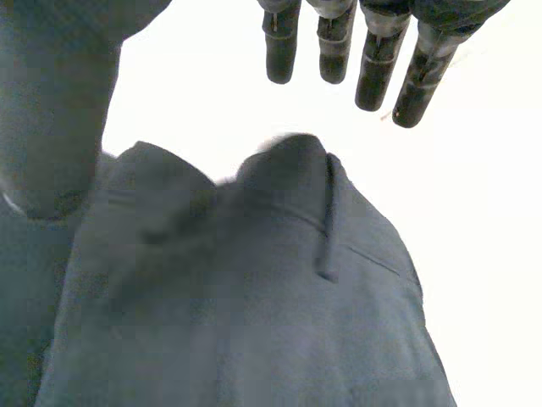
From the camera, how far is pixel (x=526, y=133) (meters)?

Pixel (x=526, y=133) sits about 0.617 meters away.

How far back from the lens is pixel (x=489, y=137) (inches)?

It's roughly 26.2 inches from the lens.

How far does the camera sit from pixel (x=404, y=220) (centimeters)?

I'd say 60.4 centimeters.

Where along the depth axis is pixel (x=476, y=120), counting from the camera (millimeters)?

Depth: 697 millimeters.

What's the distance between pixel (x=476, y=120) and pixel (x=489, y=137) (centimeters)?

Estimated: 5.3 centimeters.

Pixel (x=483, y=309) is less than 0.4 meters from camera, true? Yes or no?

No.

